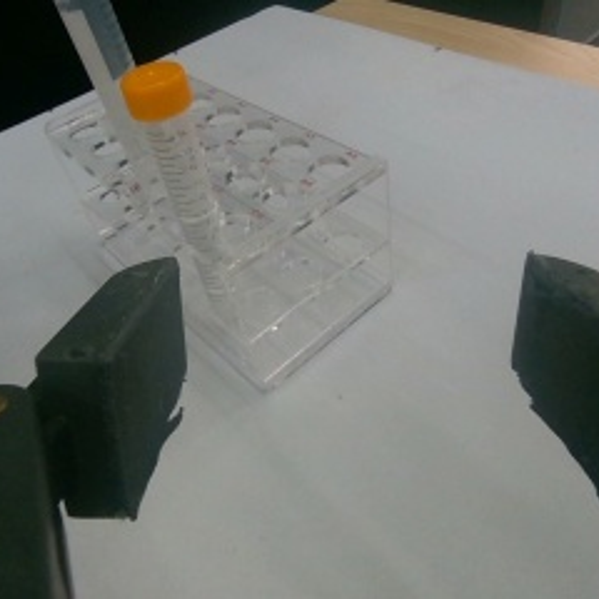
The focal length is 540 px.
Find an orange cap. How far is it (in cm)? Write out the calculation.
Pixel: (155, 88)
Endpoints: (125, 102), (187, 81)
Span in pixels = √((187 - 125)² + (102 - 81)²) = 65 px
Actual span ≈ 2.0 cm
Distance = focal length · actual span / span in pixels = 540 · 2.0 / 65 = 16.6 cm
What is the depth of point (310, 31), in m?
0.480
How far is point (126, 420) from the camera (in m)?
0.075
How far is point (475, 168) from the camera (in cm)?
31.5
